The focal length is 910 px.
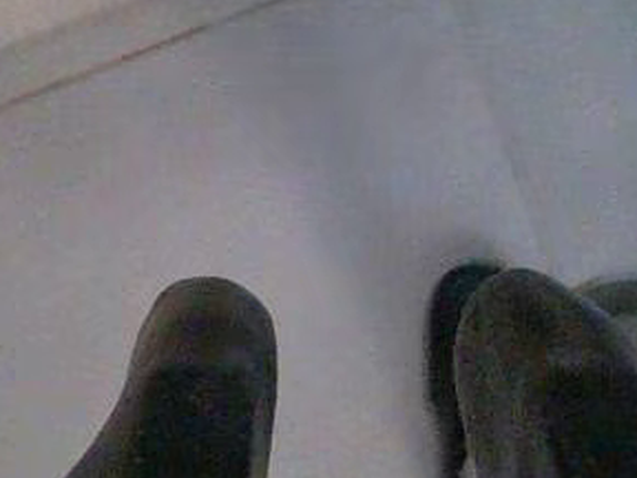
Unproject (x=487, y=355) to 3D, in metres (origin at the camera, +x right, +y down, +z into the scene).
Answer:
(0.018, 0.012, 0.093)

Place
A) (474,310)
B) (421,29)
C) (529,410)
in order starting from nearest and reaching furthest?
1. (529,410)
2. (474,310)
3. (421,29)

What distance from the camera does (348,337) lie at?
60.2cm

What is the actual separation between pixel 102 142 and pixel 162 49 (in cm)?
7.4

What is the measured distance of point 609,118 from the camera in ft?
1.924

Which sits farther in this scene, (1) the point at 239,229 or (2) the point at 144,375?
(1) the point at 239,229

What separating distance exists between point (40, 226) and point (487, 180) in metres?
0.305

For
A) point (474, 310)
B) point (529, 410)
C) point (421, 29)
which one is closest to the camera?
point (529, 410)

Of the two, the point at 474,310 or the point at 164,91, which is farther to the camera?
the point at 164,91

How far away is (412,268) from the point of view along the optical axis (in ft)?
1.966

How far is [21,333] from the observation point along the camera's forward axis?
0.612m

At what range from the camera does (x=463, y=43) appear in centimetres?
58.9

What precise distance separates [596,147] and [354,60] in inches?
6.63

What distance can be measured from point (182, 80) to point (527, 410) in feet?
1.807

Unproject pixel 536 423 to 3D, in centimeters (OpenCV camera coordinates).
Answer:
(1.8, 1.5, 7.2)

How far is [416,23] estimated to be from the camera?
0.591 meters

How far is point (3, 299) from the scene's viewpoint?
0.612 meters

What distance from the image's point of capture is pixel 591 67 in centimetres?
58.3

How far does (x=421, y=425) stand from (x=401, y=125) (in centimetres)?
20.2

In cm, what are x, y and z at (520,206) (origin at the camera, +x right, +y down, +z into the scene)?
(13.5, -2.1, 59.5)

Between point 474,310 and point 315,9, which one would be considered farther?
point 315,9

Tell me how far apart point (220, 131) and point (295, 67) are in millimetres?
66

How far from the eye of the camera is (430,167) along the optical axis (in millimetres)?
597
